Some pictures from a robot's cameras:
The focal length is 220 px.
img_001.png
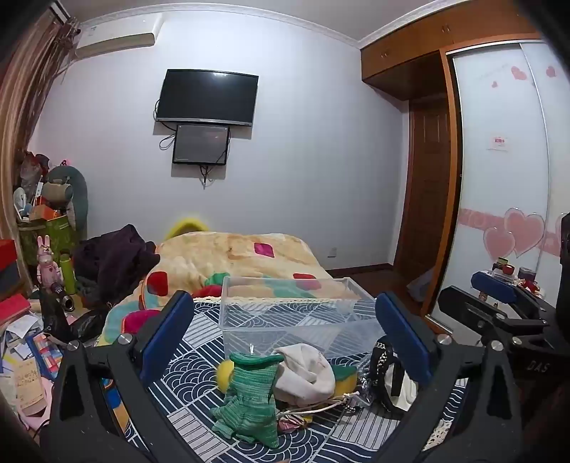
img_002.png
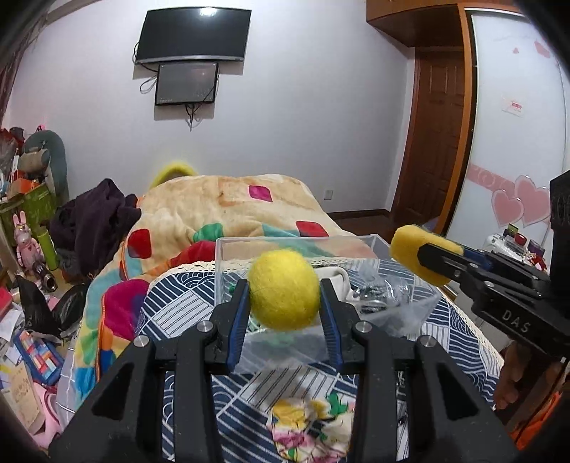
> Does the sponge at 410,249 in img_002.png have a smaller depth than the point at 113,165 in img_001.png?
yes
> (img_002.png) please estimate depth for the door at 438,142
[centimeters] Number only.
155.9
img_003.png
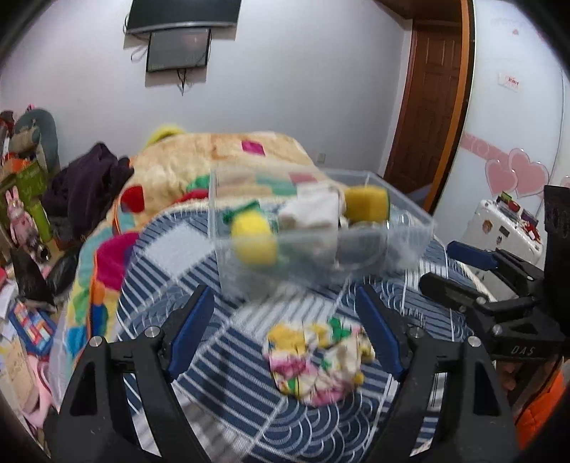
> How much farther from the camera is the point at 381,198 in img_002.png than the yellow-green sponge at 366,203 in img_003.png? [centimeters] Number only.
208.0
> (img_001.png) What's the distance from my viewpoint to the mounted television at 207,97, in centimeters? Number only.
130.7
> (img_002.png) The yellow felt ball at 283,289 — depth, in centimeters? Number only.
10.4
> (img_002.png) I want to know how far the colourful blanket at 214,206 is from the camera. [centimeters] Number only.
68.3
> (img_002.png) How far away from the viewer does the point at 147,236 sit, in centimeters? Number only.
53.6
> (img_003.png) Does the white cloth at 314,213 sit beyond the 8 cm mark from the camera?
yes
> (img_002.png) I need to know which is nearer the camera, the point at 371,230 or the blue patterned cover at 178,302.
blue patterned cover at 178,302
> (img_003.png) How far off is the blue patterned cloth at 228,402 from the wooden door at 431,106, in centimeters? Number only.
233.2
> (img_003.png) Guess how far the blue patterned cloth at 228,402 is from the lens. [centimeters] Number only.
11.7
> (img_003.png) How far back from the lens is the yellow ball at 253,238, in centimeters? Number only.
15.9
